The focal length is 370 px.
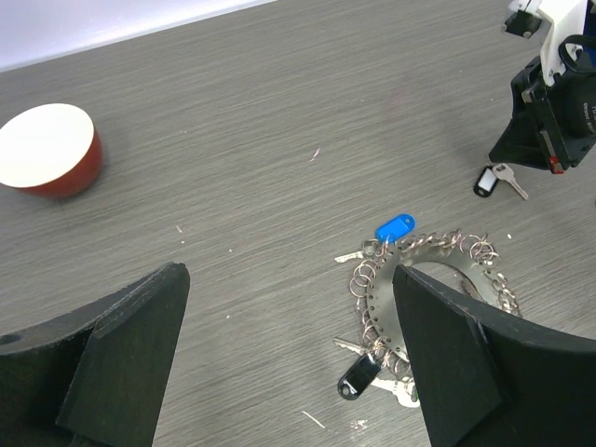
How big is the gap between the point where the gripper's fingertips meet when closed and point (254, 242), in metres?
0.258

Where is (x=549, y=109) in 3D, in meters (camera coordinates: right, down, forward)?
(0.216, -0.100, 0.310)

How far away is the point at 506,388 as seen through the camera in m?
0.071

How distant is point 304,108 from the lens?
49.2 cm

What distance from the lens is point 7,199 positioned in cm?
44.2

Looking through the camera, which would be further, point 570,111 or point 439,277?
point 439,277

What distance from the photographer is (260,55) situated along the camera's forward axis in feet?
1.787

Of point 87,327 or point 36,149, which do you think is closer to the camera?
point 87,327

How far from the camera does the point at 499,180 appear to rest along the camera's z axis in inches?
16.78

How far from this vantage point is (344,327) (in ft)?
1.173

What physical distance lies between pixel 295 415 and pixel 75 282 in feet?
0.881

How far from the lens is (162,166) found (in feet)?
1.500

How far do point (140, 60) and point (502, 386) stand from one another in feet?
2.040

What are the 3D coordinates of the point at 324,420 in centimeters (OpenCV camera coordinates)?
(2.3, 17.2, 32.1)

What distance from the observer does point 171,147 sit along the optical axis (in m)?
0.470

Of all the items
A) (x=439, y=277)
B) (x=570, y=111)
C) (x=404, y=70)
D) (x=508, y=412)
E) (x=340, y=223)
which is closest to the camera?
(x=508, y=412)

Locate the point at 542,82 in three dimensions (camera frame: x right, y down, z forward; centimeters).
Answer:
(20.6, -12.1, 30.6)

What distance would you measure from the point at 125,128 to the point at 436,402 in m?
0.505

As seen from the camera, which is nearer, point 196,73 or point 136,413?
point 136,413

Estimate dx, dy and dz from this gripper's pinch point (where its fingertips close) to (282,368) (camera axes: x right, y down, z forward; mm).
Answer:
(-12, 116, 193)

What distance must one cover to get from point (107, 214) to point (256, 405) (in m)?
0.275

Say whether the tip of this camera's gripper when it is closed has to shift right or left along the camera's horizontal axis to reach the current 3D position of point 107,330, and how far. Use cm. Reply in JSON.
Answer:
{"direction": "left", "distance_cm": 4.1}

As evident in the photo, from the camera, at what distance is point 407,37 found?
21.65 inches

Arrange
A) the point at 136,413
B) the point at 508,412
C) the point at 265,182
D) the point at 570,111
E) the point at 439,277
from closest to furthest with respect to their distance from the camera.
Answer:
the point at 508,412 → the point at 136,413 → the point at 570,111 → the point at 439,277 → the point at 265,182

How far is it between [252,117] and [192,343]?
0.963 feet

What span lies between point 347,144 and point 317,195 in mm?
84

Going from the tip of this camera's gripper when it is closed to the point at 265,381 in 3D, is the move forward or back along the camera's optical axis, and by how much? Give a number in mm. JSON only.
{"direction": "forward", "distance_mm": 188}
